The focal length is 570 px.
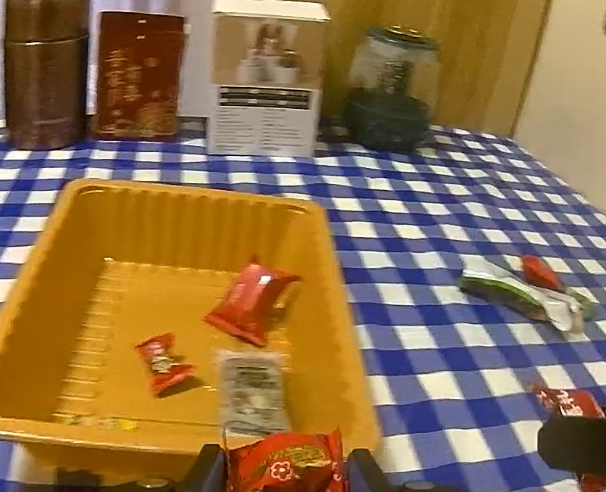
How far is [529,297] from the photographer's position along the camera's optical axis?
1.567 ft

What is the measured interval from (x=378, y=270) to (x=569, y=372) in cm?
19.5

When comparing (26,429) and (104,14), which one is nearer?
(26,429)

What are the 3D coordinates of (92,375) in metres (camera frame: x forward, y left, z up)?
(0.355, 0.142, -0.084)

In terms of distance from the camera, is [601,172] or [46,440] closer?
[46,440]

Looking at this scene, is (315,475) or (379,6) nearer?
(315,475)

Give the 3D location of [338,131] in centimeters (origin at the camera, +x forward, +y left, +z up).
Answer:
(81.6, -5.2, 16.9)

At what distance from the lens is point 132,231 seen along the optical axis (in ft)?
1.52

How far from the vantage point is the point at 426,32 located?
0.81 metres

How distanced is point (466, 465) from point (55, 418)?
26.5 centimetres

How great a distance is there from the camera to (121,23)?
0.61m

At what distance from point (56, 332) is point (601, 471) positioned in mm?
328

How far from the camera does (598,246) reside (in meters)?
0.65

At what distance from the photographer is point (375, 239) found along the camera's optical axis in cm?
56.6

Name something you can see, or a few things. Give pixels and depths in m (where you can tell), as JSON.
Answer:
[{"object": "glass jar", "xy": [392, 86]}, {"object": "red tin", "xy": [139, 63], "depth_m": 0.645}, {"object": "red packet", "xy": [251, 300], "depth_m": 0.410}, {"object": "red flower-print candy", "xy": [285, 474], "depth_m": 0.142}, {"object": "clear-wrapped snack", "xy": [253, 390]}, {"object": "white box", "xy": [267, 75], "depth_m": 0.654}]

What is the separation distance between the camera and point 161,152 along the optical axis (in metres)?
0.68

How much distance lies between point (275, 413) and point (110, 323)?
0.15 metres

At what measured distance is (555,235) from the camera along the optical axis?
2.129 feet
